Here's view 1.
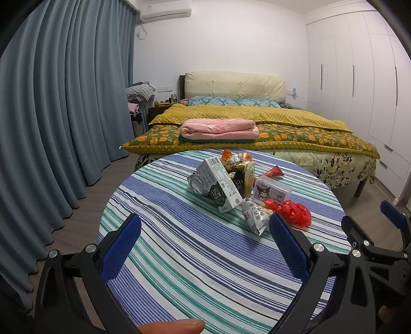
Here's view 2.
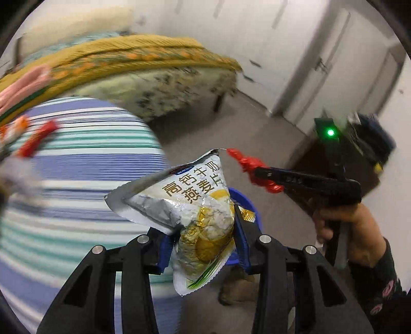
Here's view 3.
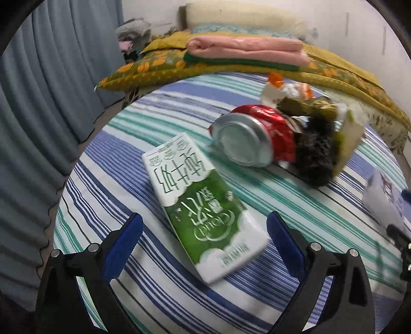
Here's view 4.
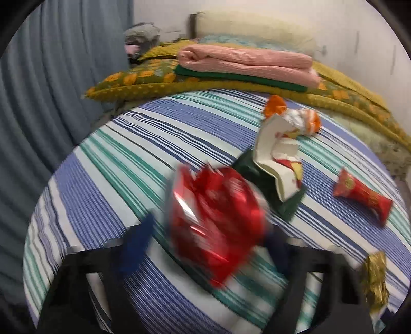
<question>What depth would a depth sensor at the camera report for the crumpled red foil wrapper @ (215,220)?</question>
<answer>Close to 8.6cm.</answer>
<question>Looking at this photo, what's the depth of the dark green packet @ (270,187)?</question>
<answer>Depth: 14.1cm.</answer>
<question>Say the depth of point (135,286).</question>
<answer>Around 9.2cm.</answer>
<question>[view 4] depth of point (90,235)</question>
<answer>Depth: 11.5cm.</answer>
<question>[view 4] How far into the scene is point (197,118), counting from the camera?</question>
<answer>23.8cm from the camera.</answer>
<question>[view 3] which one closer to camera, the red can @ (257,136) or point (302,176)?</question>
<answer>The red can @ (257,136) sits closer.</answer>
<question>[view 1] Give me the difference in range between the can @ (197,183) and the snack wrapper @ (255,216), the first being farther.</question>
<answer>Approximately 11.3cm.</answer>
